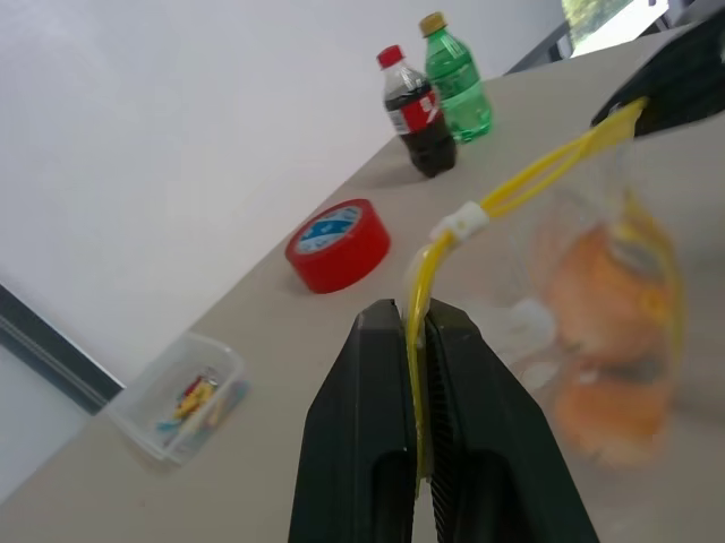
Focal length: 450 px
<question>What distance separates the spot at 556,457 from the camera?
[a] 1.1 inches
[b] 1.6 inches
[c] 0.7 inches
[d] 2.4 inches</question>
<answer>d</answer>
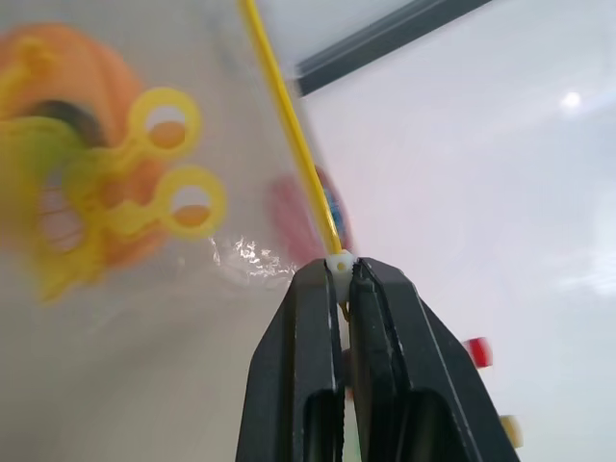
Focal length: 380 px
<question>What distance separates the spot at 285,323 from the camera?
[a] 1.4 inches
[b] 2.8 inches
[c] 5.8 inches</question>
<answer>b</answer>
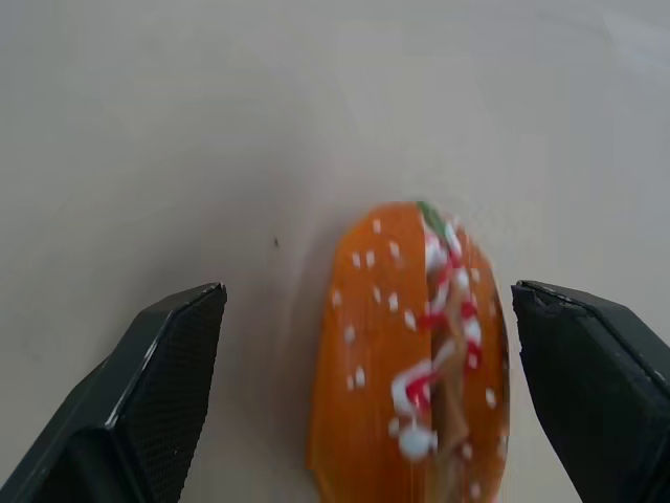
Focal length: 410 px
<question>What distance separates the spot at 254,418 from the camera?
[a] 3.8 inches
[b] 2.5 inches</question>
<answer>a</answer>
